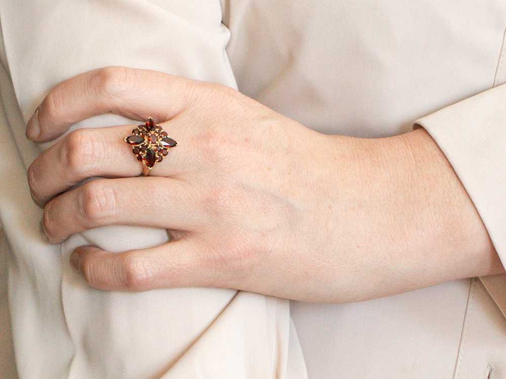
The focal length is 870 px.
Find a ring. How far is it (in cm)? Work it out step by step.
Position in the image: (150, 144)
Edge pixels: (149, 117), (149, 174)
Size in pixels = 174 - 117 = 57 px
True size ~ 2.1 cm
Depth = focal length * true size / size in pixels = 870 * 2.1 / 57 = 32.1 cm
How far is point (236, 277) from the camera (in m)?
0.340
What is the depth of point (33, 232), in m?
0.359
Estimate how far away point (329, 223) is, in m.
0.343
